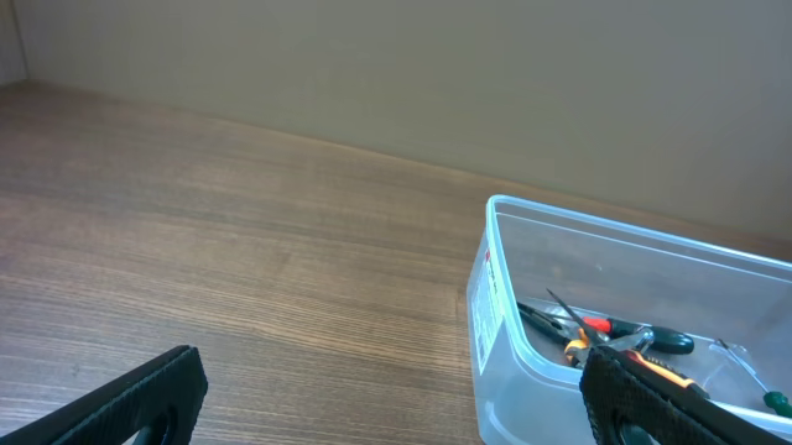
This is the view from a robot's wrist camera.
(1) Moving forward 10 centimeters along where it's aimed, does the hand stay short of the screwdriver at pixel (771, 394)? Return JSON.
Solution: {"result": true}
(2) What distance is the container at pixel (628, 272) from the robot's fingertips? Report lengths in cm. Return JSON.
Solution: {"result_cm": 33.6}
(3) how far left right up down to get on the screwdriver at pixel (771, 394)
Report lengths in cm. Return JSON. Count right and down as positive.
Solution: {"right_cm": 31.7, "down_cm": 20.6}
